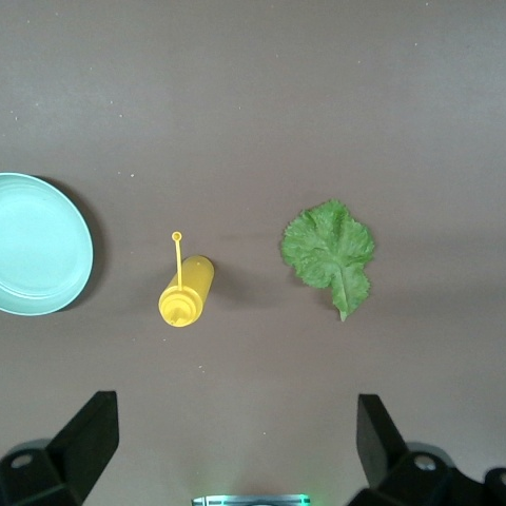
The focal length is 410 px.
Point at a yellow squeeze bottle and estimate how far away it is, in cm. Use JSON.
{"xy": [185, 295], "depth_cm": 43.5}
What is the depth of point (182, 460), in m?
0.661
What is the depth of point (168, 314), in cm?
43.1
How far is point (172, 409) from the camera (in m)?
0.637
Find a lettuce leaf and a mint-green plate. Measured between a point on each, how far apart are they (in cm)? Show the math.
Lettuce leaf: pixel (327, 247), depth ≈ 55.7 cm
Mint-green plate: pixel (18, 241), depth ≈ 56.6 cm
Offset across the image ≈ 43.0 cm
Depth offset = 56.6 − 55.7 = 0.9 cm
Total distance = √(offset across the image² + depth offset²) = √(43.0² + 0.9²) = 43.0 cm
